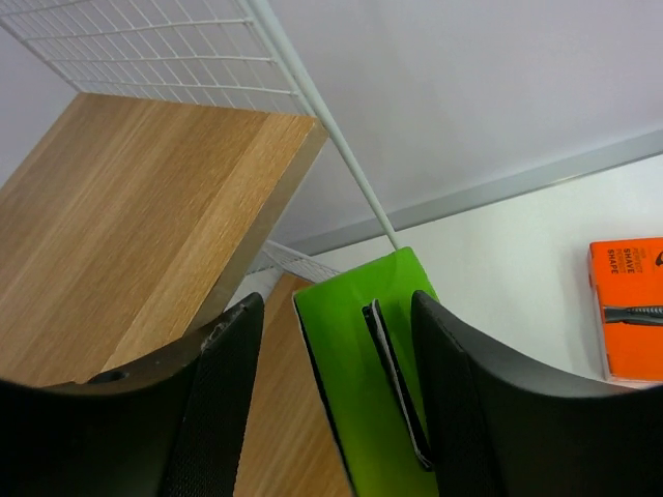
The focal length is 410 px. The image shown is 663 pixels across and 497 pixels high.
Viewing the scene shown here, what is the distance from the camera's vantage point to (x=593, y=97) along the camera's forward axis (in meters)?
0.326

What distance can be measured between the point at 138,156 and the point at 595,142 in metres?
0.381

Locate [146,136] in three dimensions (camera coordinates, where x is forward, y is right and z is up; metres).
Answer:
(0.171, -0.081, 0.049)

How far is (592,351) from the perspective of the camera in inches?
11.24

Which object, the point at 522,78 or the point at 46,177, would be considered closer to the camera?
the point at 46,177

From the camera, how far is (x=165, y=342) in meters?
0.111

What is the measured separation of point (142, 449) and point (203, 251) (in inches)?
2.73

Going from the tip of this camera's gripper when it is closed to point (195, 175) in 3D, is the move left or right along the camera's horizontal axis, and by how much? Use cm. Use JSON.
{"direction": "left", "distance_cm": 4.8}

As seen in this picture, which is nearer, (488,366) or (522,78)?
(488,366)

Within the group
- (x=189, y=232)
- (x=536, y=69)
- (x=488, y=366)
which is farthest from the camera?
(x=536, y=69)

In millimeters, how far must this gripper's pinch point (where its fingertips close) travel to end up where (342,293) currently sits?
8

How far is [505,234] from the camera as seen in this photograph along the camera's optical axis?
1.159ft

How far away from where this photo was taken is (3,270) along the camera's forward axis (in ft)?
0.557

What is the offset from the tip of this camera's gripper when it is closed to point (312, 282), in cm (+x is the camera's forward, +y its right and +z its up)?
(24.8, -2.3, -1.3)

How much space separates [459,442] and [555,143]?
356 mm

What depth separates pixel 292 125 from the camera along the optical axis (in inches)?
5.19

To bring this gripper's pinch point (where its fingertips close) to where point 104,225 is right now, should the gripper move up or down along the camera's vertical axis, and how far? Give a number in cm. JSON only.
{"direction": "up", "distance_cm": 2.8}

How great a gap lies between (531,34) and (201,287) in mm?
286

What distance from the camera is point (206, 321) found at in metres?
0.115

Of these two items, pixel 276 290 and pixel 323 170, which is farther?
pixel 276 290

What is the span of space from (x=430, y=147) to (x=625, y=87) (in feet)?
0.515

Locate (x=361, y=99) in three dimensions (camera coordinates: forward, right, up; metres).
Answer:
(0.314, 0.018, 0.117)

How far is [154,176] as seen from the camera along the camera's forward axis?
15.3cm

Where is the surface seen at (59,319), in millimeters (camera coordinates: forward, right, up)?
(137, -95, -24)

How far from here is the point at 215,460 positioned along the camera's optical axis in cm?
9.4

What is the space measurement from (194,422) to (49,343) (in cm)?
8.5

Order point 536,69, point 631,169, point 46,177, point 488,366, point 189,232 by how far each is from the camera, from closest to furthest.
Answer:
point 488,366 → point 189,232 → point 46,177 → point 536,69 → point 631,169
